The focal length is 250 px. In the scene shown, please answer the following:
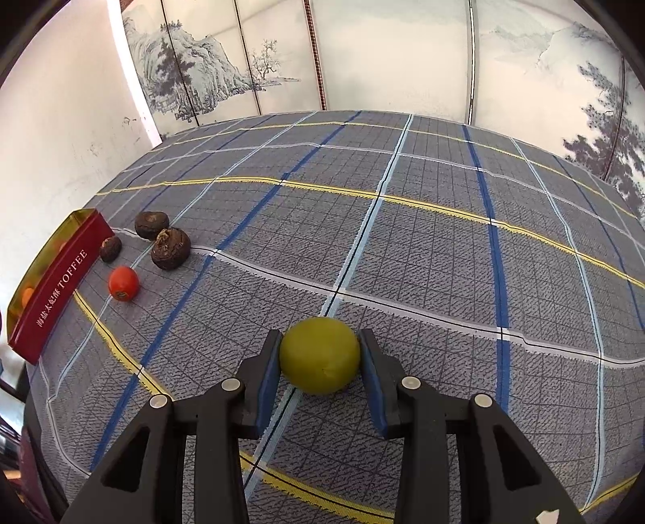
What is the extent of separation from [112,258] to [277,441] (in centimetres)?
27.1

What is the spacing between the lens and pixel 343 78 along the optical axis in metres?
0.62

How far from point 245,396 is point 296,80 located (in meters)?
1.01

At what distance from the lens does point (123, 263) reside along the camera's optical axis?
0.21 meters

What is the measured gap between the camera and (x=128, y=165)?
1282 millimetres

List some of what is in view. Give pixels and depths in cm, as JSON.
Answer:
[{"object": "yellow-green round fruit", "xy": [320, 355], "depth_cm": 9.7}]

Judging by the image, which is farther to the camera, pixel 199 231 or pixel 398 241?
pixel 199 231

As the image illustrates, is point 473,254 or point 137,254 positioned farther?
point 137,254

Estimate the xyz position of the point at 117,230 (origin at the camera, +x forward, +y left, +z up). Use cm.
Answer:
(26.4, 29.2, 6.3)

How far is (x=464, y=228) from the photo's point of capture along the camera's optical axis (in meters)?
0.17

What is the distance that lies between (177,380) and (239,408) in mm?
84

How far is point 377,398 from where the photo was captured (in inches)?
2.92

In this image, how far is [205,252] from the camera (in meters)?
0.19

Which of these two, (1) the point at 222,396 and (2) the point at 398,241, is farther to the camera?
(2) the point at 398,241

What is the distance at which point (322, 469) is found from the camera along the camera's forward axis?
8.8 centimetres

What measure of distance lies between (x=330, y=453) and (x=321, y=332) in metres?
0.06

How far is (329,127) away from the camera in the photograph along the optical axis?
360mm

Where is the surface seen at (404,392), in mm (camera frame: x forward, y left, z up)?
(72, -28, -39)
